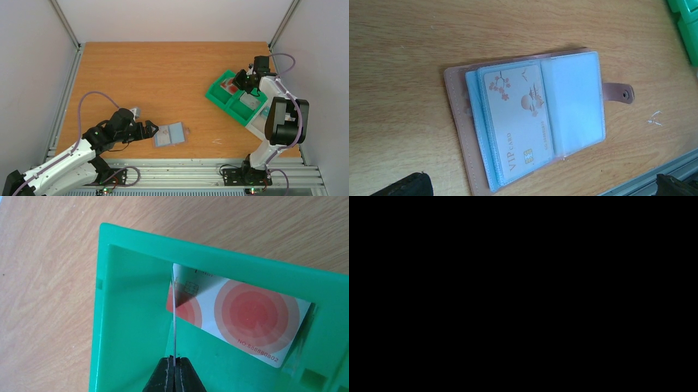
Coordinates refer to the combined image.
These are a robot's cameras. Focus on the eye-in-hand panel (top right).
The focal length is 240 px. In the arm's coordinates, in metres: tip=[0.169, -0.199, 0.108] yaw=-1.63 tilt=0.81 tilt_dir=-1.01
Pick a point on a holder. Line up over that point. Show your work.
Holder: at (462, 136)
Going straight down, the gripper lands at: (454, 147)
Gap right in the picture ≈ 0.005 m
Gap up in the picture ≈ 0.008 m
Picture right, in the arm's axes = (cos(yaw), sin(yaw)) = (cos(-1.63), sin(-1.63)) = (-0.059, -0.998)
Picture up, in the arm's axes = (-sin(yaw), cos(yaw)) = (0.998, -0.059)
Move = gap right * picture right + gap up * picture up = 0.005 * (-0.059, -0.998) + 0.008 * (0.998, -0.059) = (0.008, -0.005) m
New position = tip + move = (0.169, -0.199) + (0.008, -0.005) = (0.177, -0.204) m
Distance to move = sqrt(0.008^2 + (-0.005)^2) = 0.009 m
Lined up to begin with (within 0.02 m)? 0.009 < 0.02, so yes
